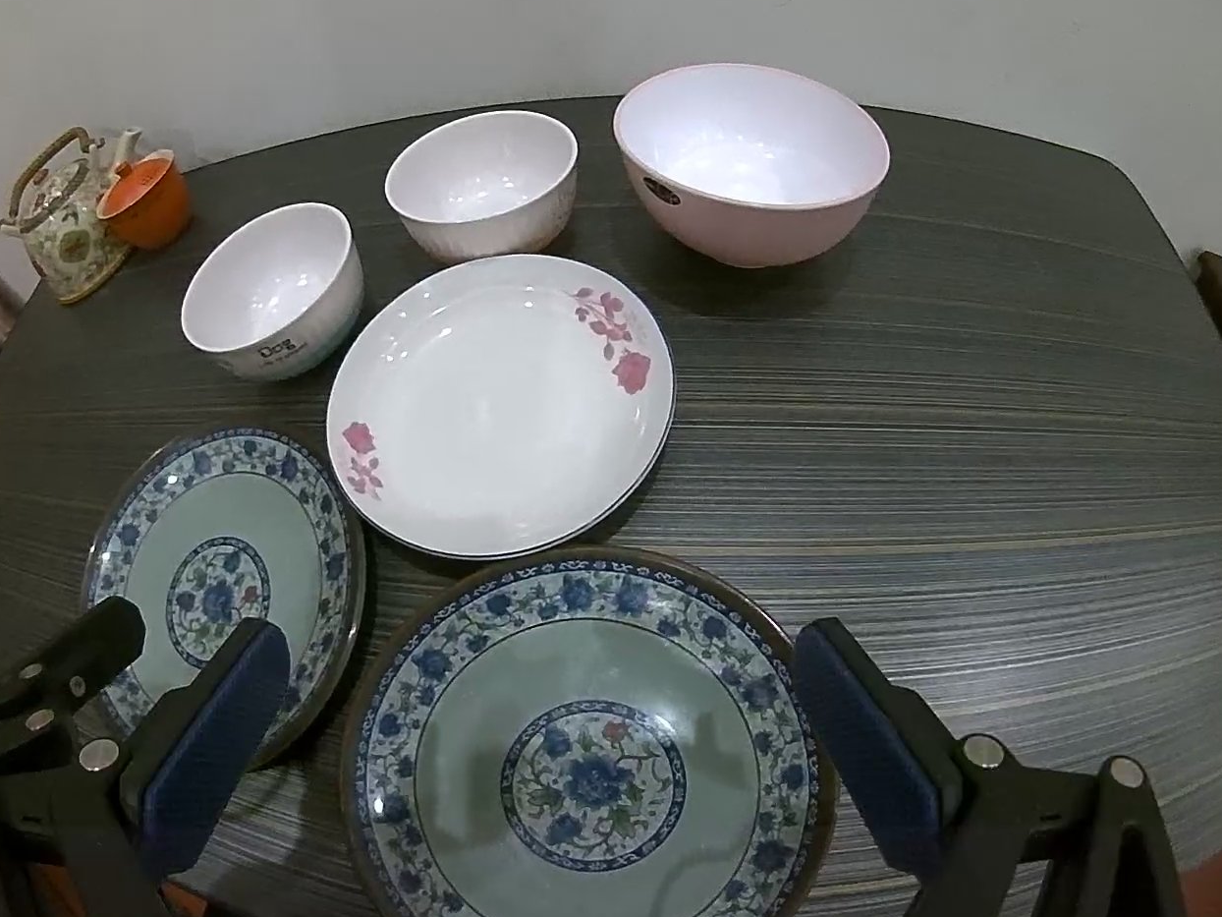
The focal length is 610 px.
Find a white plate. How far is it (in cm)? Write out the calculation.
Position in the image: (500, 401)
Edges: (332, 463), (670, 351)
Size in pixels = √((670 − 332)² + (463 − 351)²) = 356 px
Real size ≈ 16.6 cm
Depth = focal length × real size / size in pixels = 610 × 16.6 / 356 = 28.4 cm
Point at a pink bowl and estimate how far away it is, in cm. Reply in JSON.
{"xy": [750, 164], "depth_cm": 32.4}
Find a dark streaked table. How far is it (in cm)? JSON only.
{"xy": [984, 469], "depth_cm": 24.6}
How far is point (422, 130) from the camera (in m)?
0.454
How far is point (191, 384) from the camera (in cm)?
35.8
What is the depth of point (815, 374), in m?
0.287
